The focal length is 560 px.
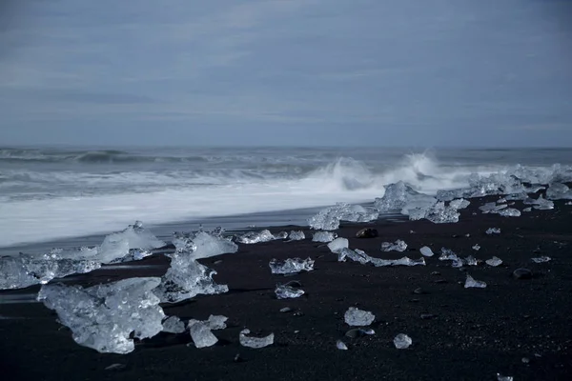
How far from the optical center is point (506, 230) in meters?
5.99

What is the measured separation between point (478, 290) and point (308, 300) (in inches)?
40.9

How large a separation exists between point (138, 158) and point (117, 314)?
842 inches

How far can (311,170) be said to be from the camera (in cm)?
2028

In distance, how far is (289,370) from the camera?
88.3 inches

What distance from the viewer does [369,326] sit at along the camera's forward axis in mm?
2750

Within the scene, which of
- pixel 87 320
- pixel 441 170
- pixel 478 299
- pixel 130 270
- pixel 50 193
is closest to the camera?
pixel 87 320

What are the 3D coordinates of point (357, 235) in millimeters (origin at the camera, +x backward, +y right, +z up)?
(-5680, 716, -457)

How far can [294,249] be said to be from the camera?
509 cm

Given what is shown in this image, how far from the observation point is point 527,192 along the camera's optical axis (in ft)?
33.7

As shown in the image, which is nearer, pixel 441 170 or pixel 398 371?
pixel 398 371

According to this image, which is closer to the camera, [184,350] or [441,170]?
[184,350]

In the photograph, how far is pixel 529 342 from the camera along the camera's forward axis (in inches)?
96.4

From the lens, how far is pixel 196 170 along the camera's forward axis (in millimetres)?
18719

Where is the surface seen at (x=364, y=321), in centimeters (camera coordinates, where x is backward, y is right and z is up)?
(-278, 39, -65)

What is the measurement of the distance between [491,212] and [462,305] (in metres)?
4.78

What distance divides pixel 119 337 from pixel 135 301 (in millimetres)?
240

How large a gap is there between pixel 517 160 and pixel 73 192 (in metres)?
25.4

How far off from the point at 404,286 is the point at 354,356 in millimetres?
1299

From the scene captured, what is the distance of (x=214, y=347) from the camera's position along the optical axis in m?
2.51

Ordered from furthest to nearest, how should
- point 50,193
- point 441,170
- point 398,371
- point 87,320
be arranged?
1. point 441,170
2. point 50,193
3. point 87,320
4. point 398,371

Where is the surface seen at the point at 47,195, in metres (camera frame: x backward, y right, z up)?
(-10.49, -4.45, -0.10)

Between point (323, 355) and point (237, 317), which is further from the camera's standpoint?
point (237, 317)
